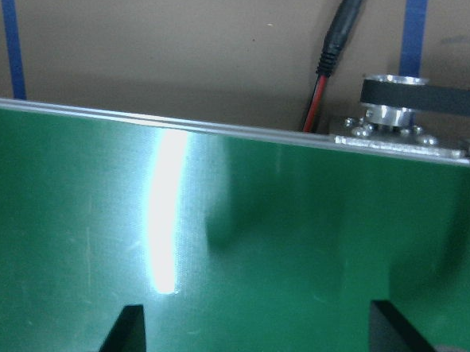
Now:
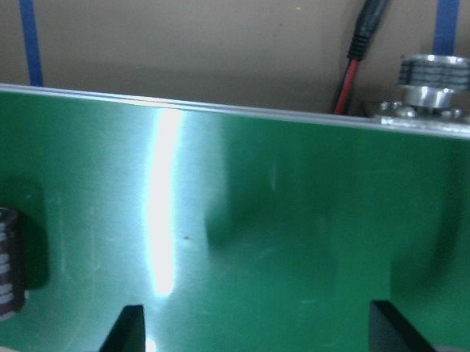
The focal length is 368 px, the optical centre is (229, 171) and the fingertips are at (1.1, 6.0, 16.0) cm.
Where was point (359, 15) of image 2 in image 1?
[328, 33]
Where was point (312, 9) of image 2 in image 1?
[283, 26]
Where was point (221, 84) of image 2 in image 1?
[195, 97]
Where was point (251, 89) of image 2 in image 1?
[224, 102]
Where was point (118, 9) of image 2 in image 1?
[99, 22]
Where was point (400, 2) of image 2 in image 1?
[368, 20]
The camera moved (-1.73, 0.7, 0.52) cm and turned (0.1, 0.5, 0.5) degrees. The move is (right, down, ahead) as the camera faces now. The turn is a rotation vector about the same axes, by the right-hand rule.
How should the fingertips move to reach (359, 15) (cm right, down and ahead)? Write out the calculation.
In image 1: (328, 33)
Lens distortion: small
Corrected for the turn = (328, 33) rotated by (-0.1, -0.5, -0.5) degrees = (323, 33)
Disparity in x = 323 − 359 = -36 px
Pixels from centre = 323 − 229 = 94 px
Depth = (focal length × move right − pixels from centre × move ahead) / disparity = (368 × (-1.73) − 94 × 0.52) / (-36) = (-636.64 − 48.88) / (-36) = -685.52 / (-36) = 19.0 cm
Right of the camera = (x − centre x) × depth / focal length = (359 − 229) × 19.0 / 368 = 6.7 cm
Down from the camera = (y − centre y) × depth / focal length = (15 − 171) × 19.0 / 368 = -8.1 cm
Offset = (right, down, depth) − fingertips = (6.7, -8.1, 19.0) − (1.1, 6.0, 16.0) = (5.6, -14.1, 3.0) cm
Between the fingers? no
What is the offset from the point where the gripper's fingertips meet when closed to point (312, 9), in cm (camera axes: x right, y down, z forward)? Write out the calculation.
In image 1: (283, 26)
Lens distortion: small
Corrected for the turn = (283, 26) rotated by (-0.1, -0.5, -0.5) degrees = (278, 26)
Disparity in x = 278 − 312 = -34 px
Pixels from centre = 278 − 229 = 49 px
Depth = (focal length × move right − pixels from centre × move ahead) / disparity = (368 × (-1.73) − 49 × 0.52) / (-34) = (-636.64 − 25.48) / (-34) = -662.12 / (-34) = 19.5 cm
Right of the camera = (x − centre x) × depth / focal length = (312 − 229) × 19.5 / 368 = 4.4 cm
Down from the camera = (y − centre y) × depth / focal length = (9 − 171) × 19.5 / 368 = -8.6 cm
Offset = (right, down, depth) − fingertips = (4.4, -8.6, 19.5) − (1.1, 6.0, 16.0) = (3.3, -14.6, 3.5) cm
Between the fingers? no
